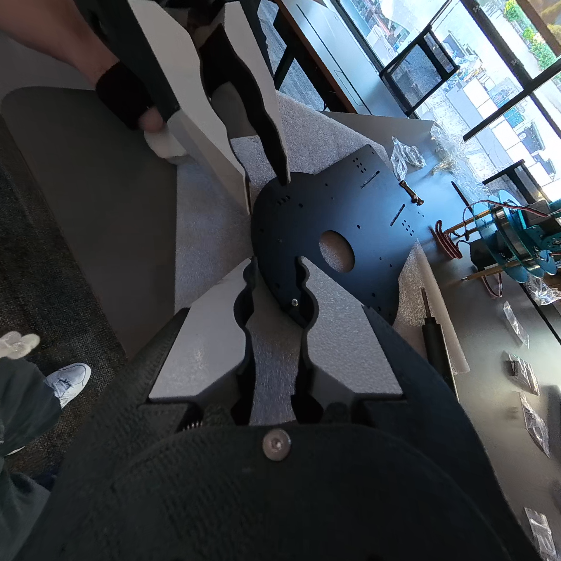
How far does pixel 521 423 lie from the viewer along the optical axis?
268 millimetres

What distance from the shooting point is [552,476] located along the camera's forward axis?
0.259m

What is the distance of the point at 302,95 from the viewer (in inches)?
97.68

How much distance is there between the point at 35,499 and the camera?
29.1 centimetres

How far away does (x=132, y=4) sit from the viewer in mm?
97

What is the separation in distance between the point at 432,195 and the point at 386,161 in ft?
0.380

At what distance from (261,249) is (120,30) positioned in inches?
4.55

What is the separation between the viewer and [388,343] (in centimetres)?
7.9

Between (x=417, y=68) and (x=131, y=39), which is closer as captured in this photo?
(x=131, y=39)

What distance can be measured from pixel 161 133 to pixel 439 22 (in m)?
3.989

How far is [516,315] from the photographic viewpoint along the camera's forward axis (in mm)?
380

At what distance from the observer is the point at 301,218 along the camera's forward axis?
7.58 inches

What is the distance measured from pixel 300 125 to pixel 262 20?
11.936 feet

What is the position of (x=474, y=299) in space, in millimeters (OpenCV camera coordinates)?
(269, 26, 326)

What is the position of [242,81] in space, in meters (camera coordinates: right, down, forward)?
(-0.024, -0.127, 0.150)

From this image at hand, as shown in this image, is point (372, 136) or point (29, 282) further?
point (29, 282)

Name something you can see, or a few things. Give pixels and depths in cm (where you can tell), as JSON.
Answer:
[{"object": "small silver screw", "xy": [294, 301]}, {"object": "dark screwdriver", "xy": [431, 334], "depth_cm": 21.9}]

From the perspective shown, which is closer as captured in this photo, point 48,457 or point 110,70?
point 110,70
